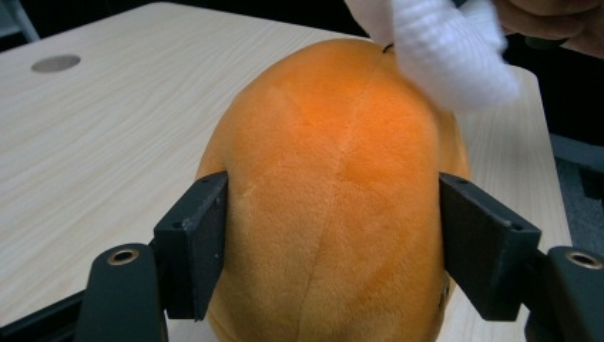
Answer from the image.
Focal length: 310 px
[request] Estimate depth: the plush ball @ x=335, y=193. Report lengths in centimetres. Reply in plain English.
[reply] The distance between the lens and the plush ball @ x=335, y=193 is 8 centimetres.
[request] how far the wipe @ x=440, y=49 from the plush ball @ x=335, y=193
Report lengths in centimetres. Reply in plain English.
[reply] The straight-line distance between the wipe @ x=440, y=49 and the plush ball @ x=335, y=193 is 6 centimetres.
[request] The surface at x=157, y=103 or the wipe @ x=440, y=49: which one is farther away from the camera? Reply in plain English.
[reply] Of the surface at x=157, y=103 and the wipe @ x=440, y=49, the one with the larger depth is the surface at x=157, y=103.
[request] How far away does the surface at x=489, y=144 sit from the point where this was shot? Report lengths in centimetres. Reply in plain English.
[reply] The surface at x=489, y=144 sits 26 centimetres from the camera.
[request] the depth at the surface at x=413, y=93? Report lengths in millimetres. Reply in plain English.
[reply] Along the camera's viewing axis, the surface at x=413, y=93 is 92 millimetres out.
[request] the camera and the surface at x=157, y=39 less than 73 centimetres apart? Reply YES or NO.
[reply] YES
